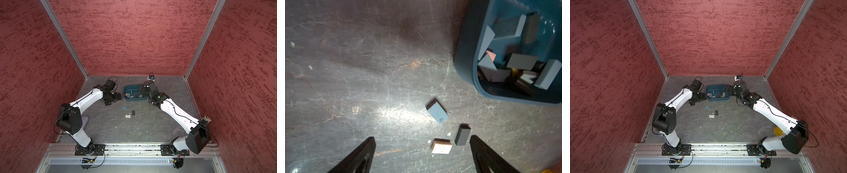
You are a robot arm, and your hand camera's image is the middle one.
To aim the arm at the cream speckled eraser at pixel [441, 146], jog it 4.2 centimeters right and 12.2 centimeters down.
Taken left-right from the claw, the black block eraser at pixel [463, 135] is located 9.3 centimeters right.
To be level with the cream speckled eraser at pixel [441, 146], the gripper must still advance 7.4 centimeters.
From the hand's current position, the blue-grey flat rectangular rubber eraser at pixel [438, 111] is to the right.
